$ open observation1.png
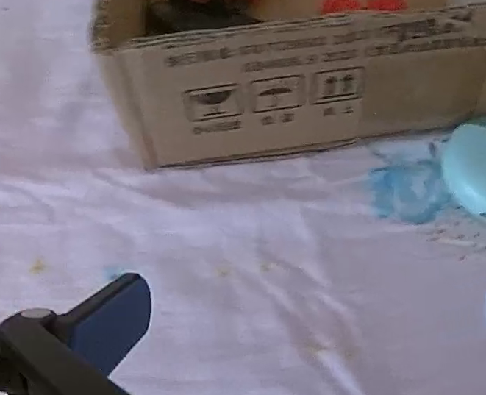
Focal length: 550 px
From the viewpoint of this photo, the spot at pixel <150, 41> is 7.0 inches away.
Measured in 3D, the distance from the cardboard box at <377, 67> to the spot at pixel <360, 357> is 4.3 inches.
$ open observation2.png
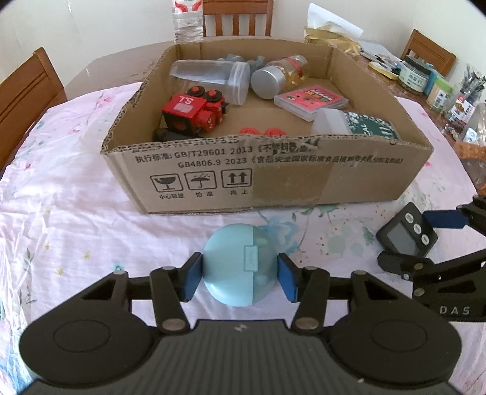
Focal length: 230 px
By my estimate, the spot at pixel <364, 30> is 34.8 inches from the camera.
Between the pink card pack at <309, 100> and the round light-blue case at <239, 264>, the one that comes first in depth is the round light-blue case.
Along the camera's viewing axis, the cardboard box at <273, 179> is 6.0 inches out.
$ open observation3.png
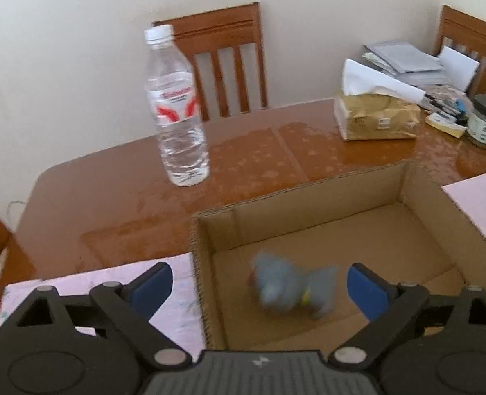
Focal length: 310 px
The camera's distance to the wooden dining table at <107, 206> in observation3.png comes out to 16.7 inches.
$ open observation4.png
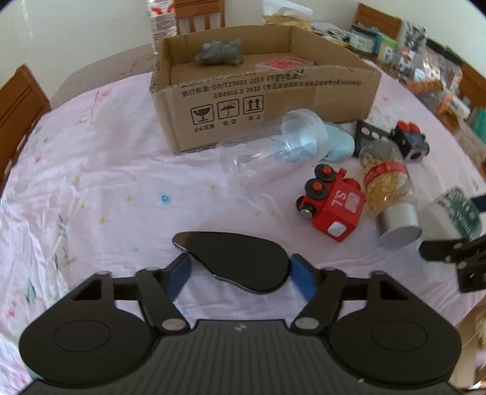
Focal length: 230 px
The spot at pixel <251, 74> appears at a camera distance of 6.6 inches.
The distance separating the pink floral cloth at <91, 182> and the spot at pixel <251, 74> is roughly 7.6 inches.
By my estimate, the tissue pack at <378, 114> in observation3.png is 16.8 inches from the camera.
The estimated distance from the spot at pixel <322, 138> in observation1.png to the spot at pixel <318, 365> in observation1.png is 3.8 inches.
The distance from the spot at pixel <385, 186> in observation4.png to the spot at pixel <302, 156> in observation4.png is 3.2 inches.
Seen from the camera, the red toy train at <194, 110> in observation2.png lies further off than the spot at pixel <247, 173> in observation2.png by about 1.9 inches.
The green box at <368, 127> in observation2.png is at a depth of 6.6 inches.
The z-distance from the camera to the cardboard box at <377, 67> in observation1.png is 7.8 inches.
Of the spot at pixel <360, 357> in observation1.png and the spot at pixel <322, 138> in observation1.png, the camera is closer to the spot at pixel <360, 357> in observation1.png.
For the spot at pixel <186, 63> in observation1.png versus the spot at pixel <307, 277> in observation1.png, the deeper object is the spot at pixel <307, 277> in observation1.png.
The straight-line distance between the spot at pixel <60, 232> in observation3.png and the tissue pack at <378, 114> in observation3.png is 20.3 inches.
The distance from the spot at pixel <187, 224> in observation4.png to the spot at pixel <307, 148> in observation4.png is 4.9 inches.
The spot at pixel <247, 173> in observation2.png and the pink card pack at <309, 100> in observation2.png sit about 6.0 inches from each other.
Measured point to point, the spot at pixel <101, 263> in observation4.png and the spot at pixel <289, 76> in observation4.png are 9.1 inches apart.
